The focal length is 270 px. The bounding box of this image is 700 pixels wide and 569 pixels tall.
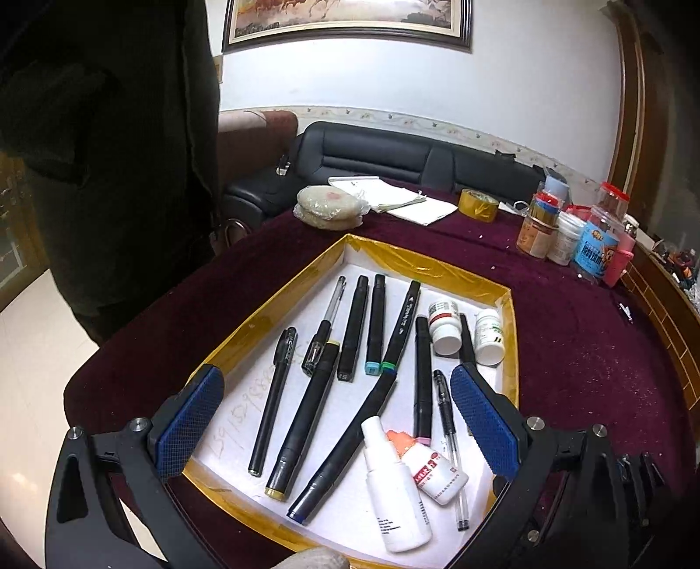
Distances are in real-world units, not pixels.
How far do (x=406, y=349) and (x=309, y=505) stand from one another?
16.8cm

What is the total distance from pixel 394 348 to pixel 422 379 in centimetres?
3.9

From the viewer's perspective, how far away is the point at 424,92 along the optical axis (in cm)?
132.2

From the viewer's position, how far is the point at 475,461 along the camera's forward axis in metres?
0.161

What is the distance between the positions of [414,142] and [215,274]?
1.480 metres

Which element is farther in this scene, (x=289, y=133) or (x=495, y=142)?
(x=289, y=133)

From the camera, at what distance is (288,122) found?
1561mm

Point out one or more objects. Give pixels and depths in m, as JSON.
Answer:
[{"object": "round flat package", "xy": [328, 208], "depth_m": 0.419}, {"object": "gold-edged shallow box", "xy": [420, 258], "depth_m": 0.325}, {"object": "yellow tape roll", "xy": [479, 206], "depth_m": 0.571}]

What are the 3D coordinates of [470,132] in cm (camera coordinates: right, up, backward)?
(85.0, 98.5, -135.7)

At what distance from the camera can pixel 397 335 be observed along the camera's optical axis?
0.826ft

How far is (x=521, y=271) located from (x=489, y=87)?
1546 mm

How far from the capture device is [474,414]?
0.083 metres

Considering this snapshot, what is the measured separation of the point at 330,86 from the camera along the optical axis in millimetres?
1489

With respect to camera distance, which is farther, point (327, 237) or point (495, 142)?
point (495, 142)

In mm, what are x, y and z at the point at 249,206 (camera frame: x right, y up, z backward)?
(-439, 406, -1261)

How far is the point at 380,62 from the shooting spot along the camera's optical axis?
128.7cm

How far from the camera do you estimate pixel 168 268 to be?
354 mm

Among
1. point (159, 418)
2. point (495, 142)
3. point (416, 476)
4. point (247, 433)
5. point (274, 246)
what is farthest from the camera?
point (495, 142)
